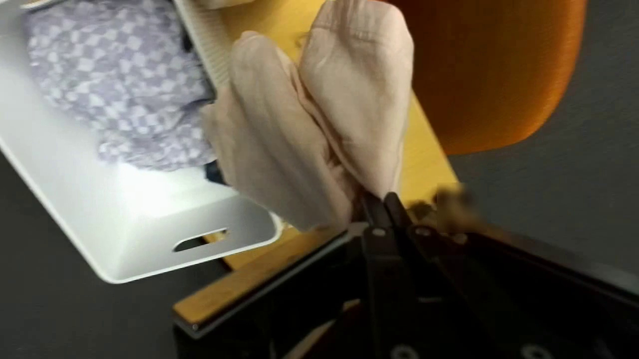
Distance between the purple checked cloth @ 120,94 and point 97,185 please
19.3 centimeters

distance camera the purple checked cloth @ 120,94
45.0 centimeters

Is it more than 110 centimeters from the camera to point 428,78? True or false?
false

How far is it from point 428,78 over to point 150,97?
51.9 centimeters

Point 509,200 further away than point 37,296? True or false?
true

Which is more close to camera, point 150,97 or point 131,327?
point 150,97

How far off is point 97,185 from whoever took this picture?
56.9 centimeters

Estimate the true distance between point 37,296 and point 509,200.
164.2 centimeters

